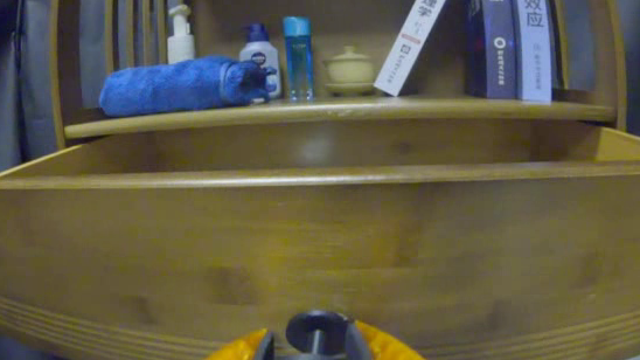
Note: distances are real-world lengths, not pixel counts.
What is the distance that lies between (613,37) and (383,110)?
239 millimetres

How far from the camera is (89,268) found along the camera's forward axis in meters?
0.15

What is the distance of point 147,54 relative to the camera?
48.2 centimetres

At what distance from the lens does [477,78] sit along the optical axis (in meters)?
0.44

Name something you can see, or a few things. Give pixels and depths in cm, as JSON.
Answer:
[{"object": "lidded pot", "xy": [350, 70], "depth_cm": 50.9}, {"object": "rolled blue towel", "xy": [174, 84], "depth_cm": 35.9}, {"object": "white pump bottle", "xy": [182, 36], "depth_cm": 53.0}, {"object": "half-open drawer", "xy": [340, 255], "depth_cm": 13.8}]

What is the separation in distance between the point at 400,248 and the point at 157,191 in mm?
95

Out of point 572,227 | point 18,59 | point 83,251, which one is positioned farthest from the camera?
point 18,59

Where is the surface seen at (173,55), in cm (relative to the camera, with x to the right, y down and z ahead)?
(-22.5, -22.2, 53.3)

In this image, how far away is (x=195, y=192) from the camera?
13.7 cm

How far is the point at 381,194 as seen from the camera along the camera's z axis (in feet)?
0.43

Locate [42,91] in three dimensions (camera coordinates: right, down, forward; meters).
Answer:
(-0.558, -0.209, 0.605)

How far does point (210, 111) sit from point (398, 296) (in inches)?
10.12

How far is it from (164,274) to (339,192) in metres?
0.08

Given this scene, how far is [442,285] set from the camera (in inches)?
5.38

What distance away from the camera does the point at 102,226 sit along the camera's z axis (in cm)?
14.4

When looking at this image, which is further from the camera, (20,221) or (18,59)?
(18,59)

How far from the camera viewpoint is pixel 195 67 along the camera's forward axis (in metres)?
0.36

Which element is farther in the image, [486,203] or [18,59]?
[18,59]
